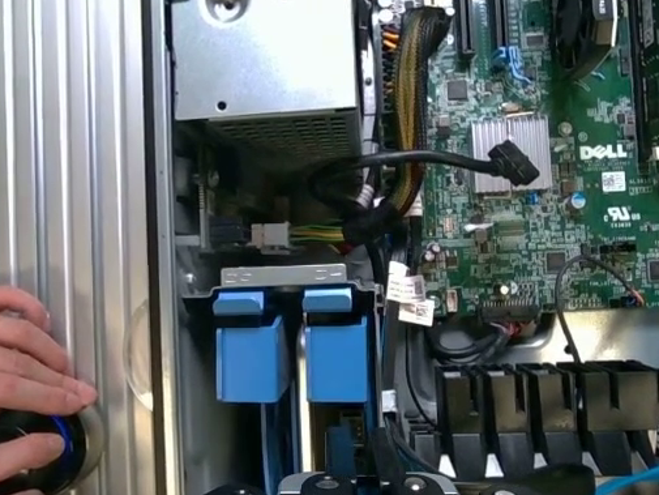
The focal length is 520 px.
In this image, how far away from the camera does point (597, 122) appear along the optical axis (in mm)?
308

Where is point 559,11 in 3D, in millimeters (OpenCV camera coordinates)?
(128, -131, 285)

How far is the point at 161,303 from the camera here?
169 mm

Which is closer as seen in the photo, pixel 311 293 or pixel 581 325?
pixel 311 293

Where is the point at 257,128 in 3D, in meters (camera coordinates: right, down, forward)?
(-0.026, -0.043, 0.187)

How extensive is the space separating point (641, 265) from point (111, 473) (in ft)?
1.201

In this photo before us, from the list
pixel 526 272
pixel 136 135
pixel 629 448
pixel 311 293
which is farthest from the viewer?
pixel 136 135

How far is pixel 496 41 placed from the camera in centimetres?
31.1

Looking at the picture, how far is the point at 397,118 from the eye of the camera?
23.8 cm

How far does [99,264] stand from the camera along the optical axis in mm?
355

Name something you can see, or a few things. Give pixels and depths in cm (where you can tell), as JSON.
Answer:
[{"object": "black knob", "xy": [64, 469], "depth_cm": 31.4}, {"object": "ribbed side panel", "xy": [22, 127], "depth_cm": 36.4}, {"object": "black cable", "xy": [429, 158]}, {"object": "disk", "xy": [336, 355], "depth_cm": 17.8}, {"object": "motherboard", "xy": [557, 233], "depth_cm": 30.7}]

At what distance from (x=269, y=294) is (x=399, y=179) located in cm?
9.4

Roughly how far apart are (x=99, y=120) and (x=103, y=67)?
0.039 meters

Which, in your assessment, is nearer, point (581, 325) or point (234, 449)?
point (234, 449)

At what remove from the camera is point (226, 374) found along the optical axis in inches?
7.08

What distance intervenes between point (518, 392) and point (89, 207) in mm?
299

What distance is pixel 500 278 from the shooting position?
309mm

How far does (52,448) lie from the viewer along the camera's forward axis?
30.1 cm
